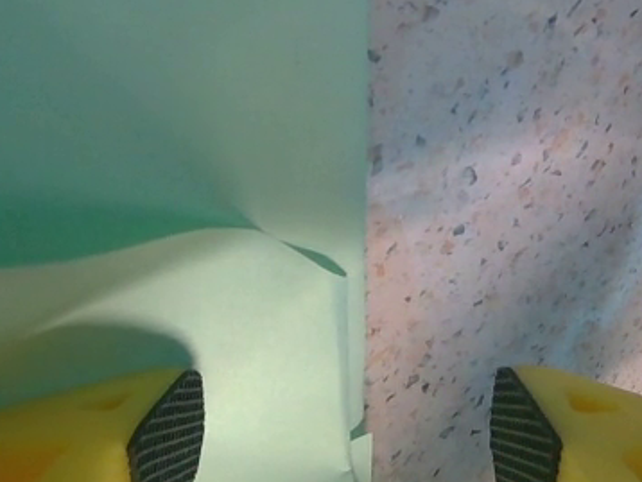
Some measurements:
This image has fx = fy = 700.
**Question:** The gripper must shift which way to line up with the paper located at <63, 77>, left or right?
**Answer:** Left.

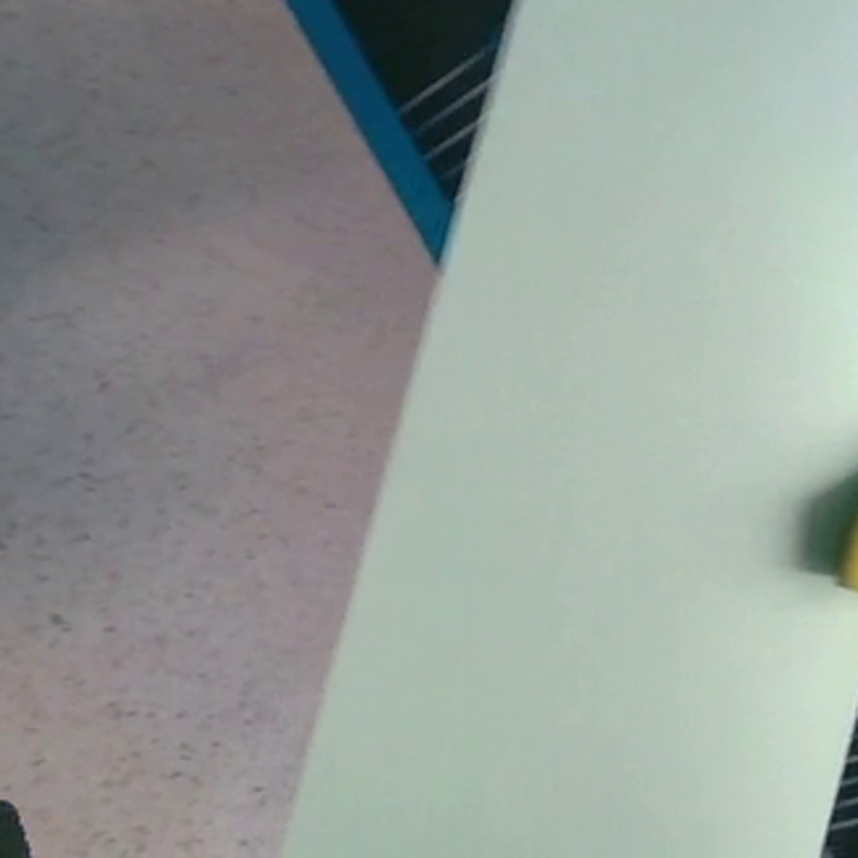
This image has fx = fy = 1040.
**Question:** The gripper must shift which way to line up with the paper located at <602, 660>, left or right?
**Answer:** Right.

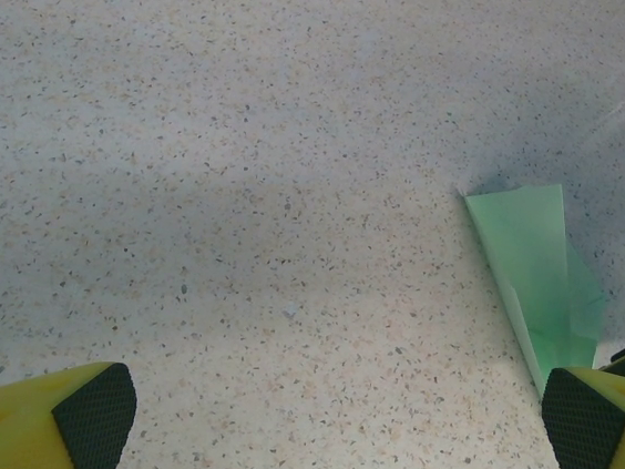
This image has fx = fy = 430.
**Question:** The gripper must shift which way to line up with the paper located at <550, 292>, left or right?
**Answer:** Right.

